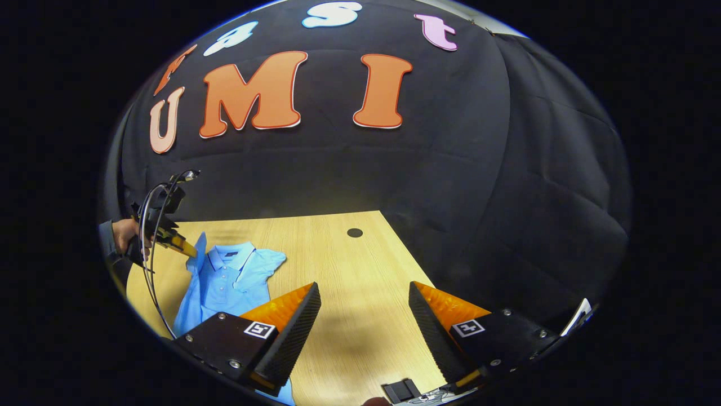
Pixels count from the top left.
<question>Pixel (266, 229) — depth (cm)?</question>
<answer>55.9 cm</answer>
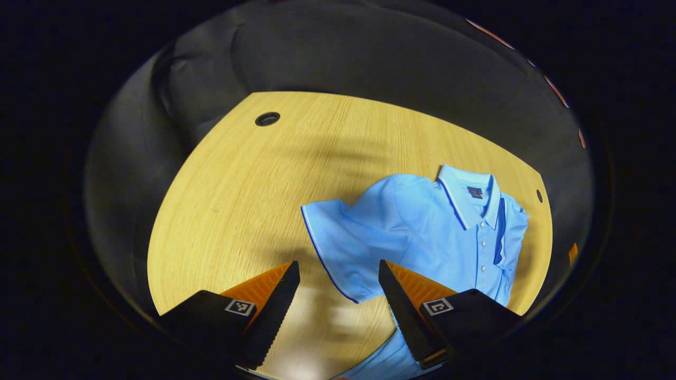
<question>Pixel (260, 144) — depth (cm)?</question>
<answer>27.8 cm</answer>
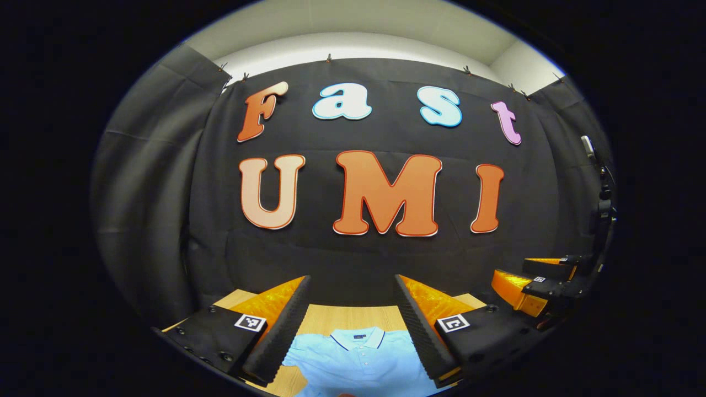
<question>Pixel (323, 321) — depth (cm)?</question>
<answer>52.4 cm</answer>
